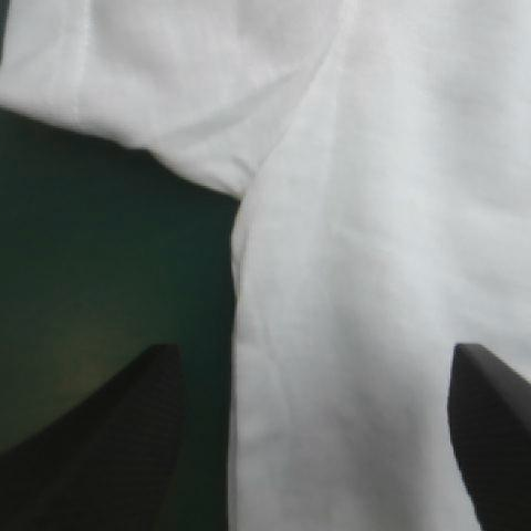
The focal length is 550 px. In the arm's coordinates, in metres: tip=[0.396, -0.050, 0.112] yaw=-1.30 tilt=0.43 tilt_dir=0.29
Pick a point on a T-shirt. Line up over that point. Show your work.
T-shirt: at (447, 168)
Spot straight below the gripper: (321, 358)
Offset right in the picture: about 0.038 m
Offset up in the picture: about 0.054 m
Picture right, in the arm's axes = (cos(yaw), sin(yaw)) = (cos(-1.30), sin(-1.30)) = (0.267, -0.964)
Picture up, in the arm's axes = (-sin(yaw), cos(yaw)) = (0.964, 0.267)
Move = offset right * picture right + offset up * picture up = 0.038 * (0.267, -0.964) + 0.054 * (0.964, 0.267) = (0.062, -0.022) m
Goal = tip + move = (0.396, -0.050) + (0.062, -0.022) = (0.458, -0.072) m
Length of the move = sqrt(0.062^2 + (-0.022)^2) = 0.066 m
Already lined up (within 0.02 m)? 0.066 >= 0.02, so no
